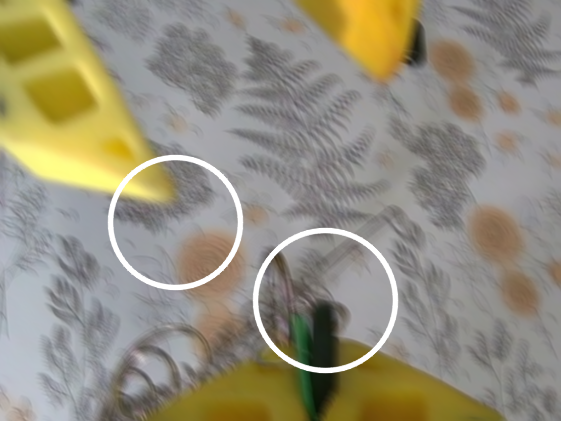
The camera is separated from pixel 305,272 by 29.1 cm.
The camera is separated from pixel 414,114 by 34.5 cm.
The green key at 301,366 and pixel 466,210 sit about 28.0 cm from each other.
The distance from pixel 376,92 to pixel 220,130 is 12.1 cm.
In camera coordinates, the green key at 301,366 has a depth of 7.6 cm.
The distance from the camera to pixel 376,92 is 34.6 cm.
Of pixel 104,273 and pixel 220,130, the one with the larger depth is pixel 220,130.
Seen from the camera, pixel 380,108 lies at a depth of 34.2 cm.
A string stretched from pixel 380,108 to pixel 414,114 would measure 2.7 cm.
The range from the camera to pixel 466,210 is 32.5 cm.
